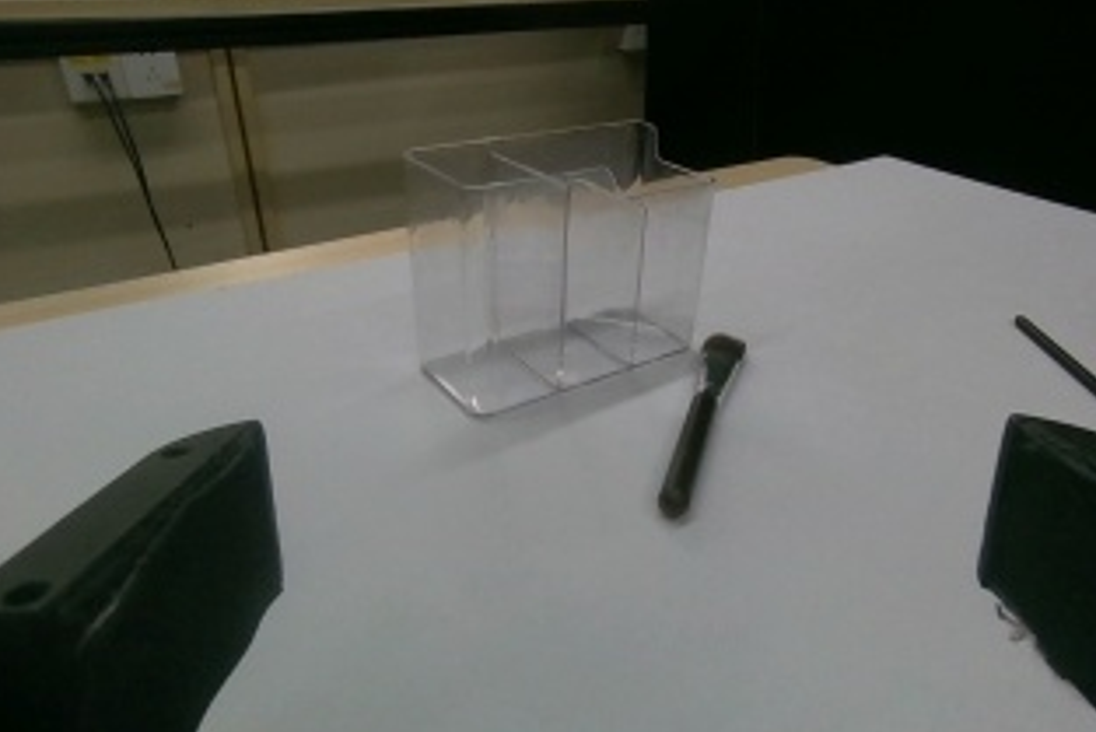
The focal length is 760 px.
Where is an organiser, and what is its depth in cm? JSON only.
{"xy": [555, 215], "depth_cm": 29.5}
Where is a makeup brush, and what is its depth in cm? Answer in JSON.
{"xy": [719, 348], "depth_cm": 36.8}
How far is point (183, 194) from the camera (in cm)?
137.8
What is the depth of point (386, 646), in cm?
22.4
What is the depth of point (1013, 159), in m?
1.085
